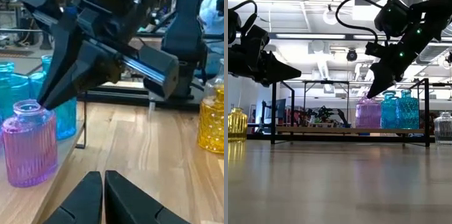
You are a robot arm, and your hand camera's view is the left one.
Q: Check the length of the ribbed pink vase at (x=30, y=143). No need to be exact. Use a full sentence.
A: The object referred to as the ribbed pink vase at (x=30, y=143) is roughly 93 millimeters long.
Q: I'm curious how wide the ribbed pink vase at (x=30, y=143) is. No need to be exact. Use a full sentence.
A: From the image, the width of the ribbed pink vase at (x=30, y=143) is estimated at 56 millimeters.
Q: How far back from the lens is the ribbed pink vase at (x=30, y=143)? No need to be exact. Use a full sentence.
A: Looking through the camera, the ribbed pink vase at (x=30, y=143) is about 298 millimeters away.
